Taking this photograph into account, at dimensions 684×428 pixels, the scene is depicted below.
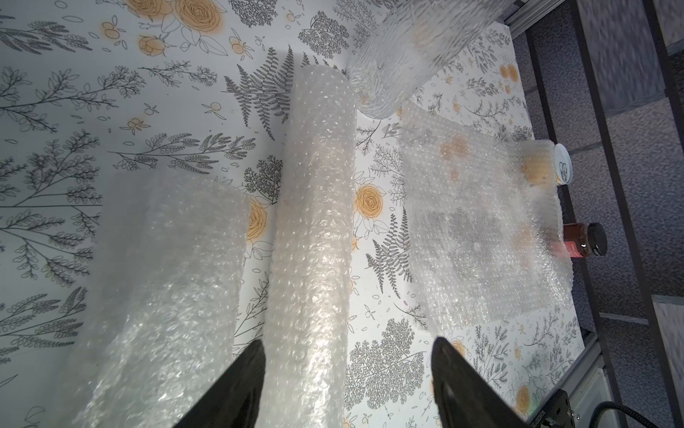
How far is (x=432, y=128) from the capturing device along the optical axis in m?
0.379

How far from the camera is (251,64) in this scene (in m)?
0.253

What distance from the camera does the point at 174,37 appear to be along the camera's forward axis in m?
0.220

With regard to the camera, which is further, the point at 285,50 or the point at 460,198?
the point at 460,198

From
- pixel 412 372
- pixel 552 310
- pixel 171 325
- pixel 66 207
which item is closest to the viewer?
pixel 171 325

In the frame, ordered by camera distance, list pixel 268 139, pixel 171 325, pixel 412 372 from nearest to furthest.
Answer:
pixel 171 325, pixel 268 139, pixel 412 372

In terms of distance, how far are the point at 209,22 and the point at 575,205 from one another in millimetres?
770

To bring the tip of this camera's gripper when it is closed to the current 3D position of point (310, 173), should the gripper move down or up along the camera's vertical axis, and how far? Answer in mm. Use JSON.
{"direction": "up", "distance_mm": 82}

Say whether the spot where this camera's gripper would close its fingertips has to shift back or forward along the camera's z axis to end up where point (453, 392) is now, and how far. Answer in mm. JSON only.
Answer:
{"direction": "back", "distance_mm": 19}

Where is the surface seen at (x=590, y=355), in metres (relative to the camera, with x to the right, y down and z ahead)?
(0.543, 0.296, 0.529)

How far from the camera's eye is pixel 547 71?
58.0 cm

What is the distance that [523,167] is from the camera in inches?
19.06

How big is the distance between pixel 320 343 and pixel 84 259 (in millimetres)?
180

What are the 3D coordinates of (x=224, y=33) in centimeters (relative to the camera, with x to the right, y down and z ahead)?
(-12.2, -17.1, 24.4)

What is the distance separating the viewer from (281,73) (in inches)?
10.56

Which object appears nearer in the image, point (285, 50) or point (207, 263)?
point (207, 263)

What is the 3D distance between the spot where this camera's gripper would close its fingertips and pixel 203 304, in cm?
10.0

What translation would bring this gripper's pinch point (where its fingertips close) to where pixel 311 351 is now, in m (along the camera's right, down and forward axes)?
(-0.025, 0.046, 0.084)

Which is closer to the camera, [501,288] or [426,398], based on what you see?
[426,398]

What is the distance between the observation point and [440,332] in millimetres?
329

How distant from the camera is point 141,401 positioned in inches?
4.79

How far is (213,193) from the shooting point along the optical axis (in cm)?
15.6

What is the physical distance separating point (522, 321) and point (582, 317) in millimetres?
307

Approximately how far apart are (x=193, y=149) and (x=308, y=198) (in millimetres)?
115

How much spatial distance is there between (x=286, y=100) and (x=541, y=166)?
1.579 ft

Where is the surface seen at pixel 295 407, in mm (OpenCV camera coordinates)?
(-36, 131, 172)

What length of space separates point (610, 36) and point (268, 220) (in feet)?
2.460
